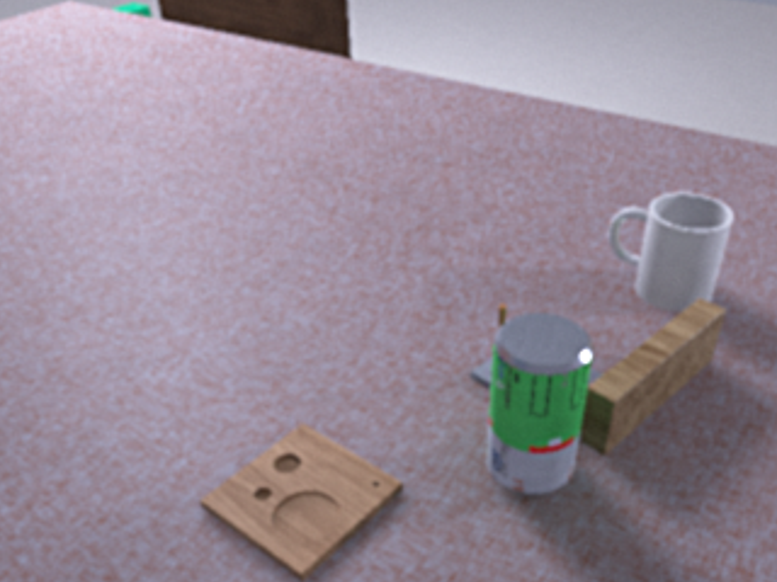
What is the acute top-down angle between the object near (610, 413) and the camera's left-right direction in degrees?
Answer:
43
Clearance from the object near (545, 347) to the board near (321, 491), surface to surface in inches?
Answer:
2.6
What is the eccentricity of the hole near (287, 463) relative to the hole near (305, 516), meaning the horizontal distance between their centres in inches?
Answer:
2.2
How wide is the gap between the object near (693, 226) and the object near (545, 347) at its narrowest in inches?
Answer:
8.7
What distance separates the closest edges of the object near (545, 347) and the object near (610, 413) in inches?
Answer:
0.6
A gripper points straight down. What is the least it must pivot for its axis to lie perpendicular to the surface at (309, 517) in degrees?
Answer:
0
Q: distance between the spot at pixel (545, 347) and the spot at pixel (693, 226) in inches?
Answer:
13.5
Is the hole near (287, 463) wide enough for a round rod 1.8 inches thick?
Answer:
no
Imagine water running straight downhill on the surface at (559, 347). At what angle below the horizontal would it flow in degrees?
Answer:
0
